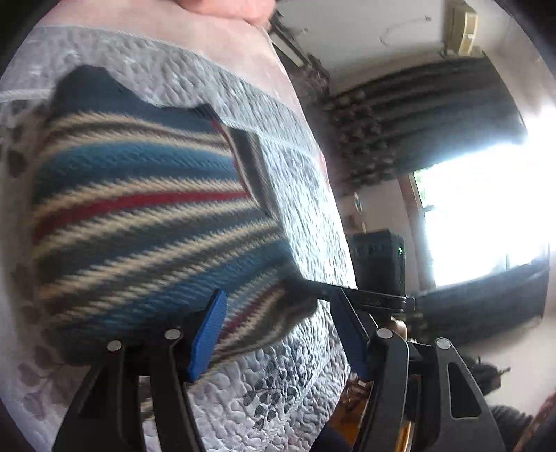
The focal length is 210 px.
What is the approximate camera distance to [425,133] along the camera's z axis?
1666mm

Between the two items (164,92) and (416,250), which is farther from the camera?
(416,250)

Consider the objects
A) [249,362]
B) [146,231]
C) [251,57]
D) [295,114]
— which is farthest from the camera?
[295,114]

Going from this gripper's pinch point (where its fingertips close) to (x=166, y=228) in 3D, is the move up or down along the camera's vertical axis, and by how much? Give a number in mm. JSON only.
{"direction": "up", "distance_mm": 39}

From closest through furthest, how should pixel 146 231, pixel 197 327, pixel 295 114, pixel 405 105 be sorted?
pixel 197 327 → pixel 146 231 → pixel 295 114 → pixel 405 105

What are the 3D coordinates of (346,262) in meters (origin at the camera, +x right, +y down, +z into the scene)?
(0.206, 0.079, 0.622)

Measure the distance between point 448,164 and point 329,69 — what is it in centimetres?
169.5

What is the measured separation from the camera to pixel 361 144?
2073 millimetres

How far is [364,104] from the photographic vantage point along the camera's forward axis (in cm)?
193.2

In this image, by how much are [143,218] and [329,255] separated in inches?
18.45

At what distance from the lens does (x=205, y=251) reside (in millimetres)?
147

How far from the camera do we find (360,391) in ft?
4.626

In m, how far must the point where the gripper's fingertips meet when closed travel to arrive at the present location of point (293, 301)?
0.104

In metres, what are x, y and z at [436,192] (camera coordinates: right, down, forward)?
(1.782, -0.490, 1.873)

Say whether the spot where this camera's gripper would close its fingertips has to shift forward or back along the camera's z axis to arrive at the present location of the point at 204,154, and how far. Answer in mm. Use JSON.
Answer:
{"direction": "forward", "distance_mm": 35}

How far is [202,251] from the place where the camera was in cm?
14.5

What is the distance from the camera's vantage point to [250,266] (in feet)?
0.614

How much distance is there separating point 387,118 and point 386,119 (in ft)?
0.078

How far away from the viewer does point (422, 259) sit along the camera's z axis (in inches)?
79.77

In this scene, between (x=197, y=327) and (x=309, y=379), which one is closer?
(x=197, y=327)

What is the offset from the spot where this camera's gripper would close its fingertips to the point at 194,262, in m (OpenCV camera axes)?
(-0.057, -0.017, 0.007)

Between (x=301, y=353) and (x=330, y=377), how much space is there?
0.137 metres

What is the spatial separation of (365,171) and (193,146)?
2.258 meters

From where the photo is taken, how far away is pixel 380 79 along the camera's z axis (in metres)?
1.738

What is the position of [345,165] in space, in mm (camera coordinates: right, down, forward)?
(739, -779, 2183)

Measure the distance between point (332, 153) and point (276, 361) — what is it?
2.349 m

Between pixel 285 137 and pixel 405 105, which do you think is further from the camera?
pixel 405 105
